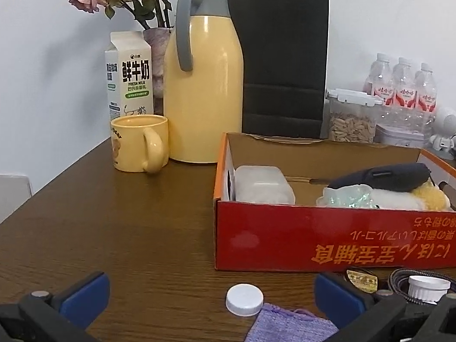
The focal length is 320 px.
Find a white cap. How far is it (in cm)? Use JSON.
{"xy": [244, 299], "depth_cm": 24.3}
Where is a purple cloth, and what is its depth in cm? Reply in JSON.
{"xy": [284, 336], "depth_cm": 20.9}
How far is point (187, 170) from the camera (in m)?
0.515
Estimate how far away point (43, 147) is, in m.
0.852
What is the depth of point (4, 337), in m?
0.063
